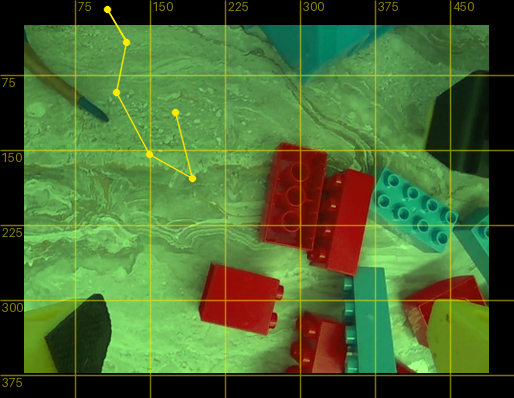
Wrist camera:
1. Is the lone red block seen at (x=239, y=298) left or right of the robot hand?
left
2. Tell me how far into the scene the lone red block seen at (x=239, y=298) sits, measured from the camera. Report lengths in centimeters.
21.0
